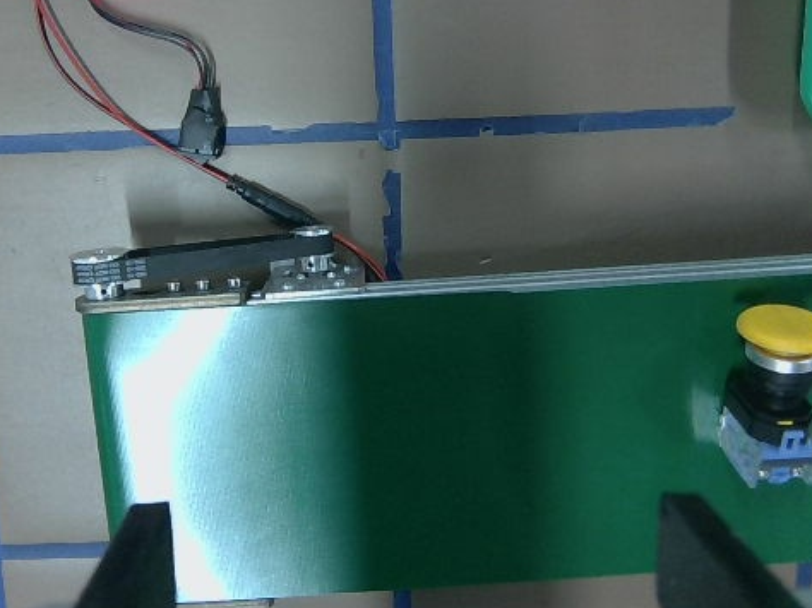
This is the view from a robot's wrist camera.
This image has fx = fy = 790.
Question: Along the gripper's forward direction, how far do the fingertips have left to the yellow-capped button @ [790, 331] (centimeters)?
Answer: 19.8 centimeters.

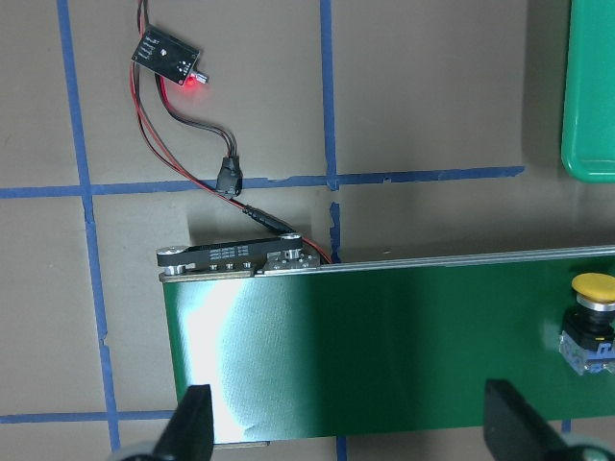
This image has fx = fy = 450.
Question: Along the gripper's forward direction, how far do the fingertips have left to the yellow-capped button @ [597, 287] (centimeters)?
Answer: 20.0 centimeters.

